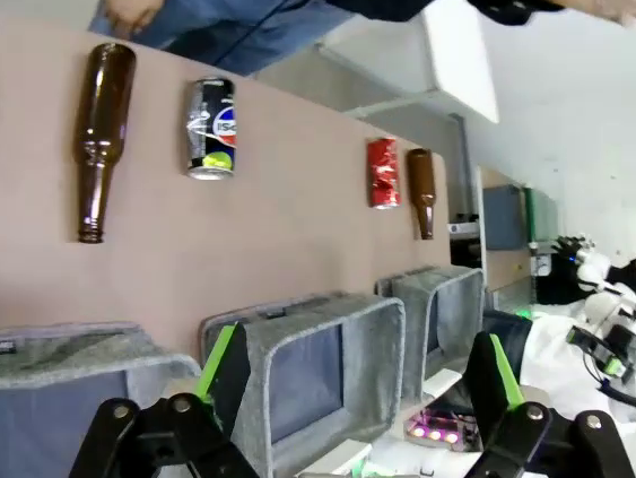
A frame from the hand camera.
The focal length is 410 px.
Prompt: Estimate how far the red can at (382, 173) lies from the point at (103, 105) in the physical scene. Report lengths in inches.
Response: 19.5 in.

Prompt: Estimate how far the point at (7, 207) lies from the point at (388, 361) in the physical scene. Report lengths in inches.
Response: 21.6 in.

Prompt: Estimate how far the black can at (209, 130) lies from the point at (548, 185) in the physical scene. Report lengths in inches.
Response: 127.7 in.

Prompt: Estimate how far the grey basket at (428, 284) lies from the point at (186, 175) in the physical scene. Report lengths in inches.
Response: 17.9 in.

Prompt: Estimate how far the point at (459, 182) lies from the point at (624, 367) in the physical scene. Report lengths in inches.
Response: 118.6 in.

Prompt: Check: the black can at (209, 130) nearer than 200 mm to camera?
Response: No.

